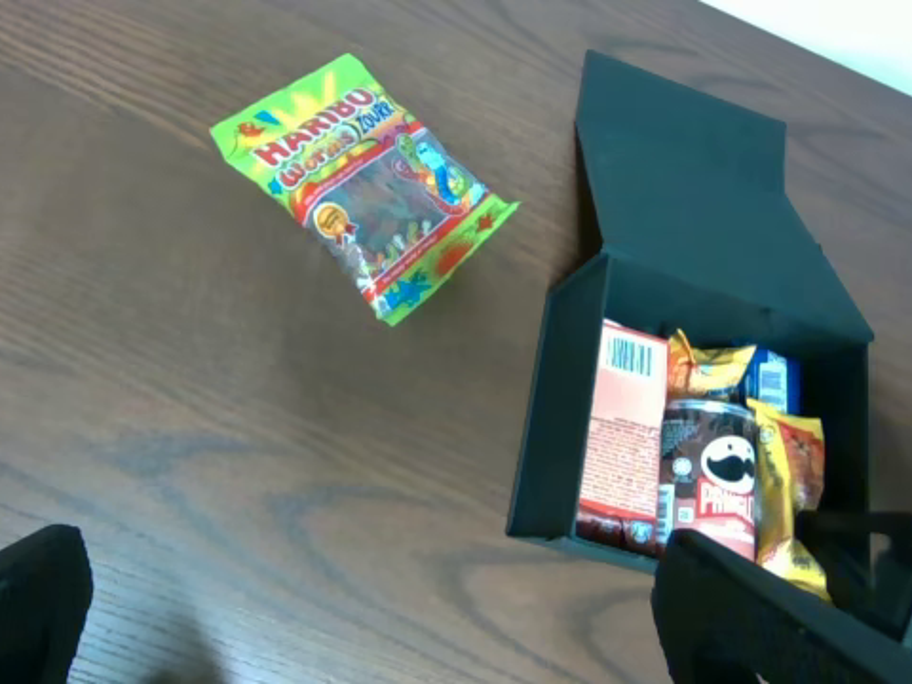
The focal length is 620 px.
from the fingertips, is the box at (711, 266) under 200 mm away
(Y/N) N
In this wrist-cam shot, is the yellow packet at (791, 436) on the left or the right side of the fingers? Right, as far as I can tell.
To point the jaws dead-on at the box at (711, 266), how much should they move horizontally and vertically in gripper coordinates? It's 229 mm to the right and 62 mm down.
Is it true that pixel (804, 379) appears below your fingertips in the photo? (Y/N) N.
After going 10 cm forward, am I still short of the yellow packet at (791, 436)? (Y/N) Y
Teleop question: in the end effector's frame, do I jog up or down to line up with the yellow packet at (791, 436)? Shift down.
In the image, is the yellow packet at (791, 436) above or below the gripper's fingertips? The yellow packet at (791, 436) appears above the gripper's fingertips in the image.
